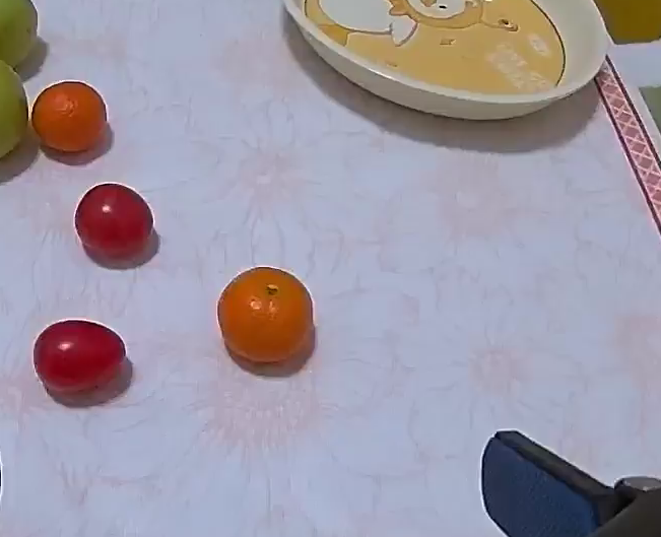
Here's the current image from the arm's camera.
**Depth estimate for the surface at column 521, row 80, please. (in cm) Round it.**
43 centimeters.

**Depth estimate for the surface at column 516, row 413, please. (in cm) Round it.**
31 centimeters.

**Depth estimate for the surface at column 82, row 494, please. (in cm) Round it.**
26 centimeters.

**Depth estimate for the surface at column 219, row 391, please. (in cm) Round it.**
30 centimeters.

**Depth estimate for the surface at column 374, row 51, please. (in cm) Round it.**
42 centimeters.

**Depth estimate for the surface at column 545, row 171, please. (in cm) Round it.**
40 centimeters.

